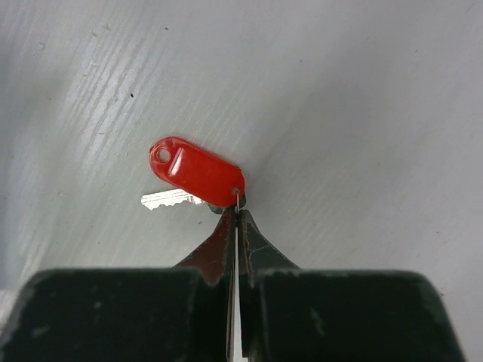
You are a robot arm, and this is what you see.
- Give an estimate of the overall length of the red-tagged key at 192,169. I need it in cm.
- 4.9 cm
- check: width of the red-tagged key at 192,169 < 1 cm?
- no
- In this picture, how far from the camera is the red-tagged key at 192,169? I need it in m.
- 0.142 m
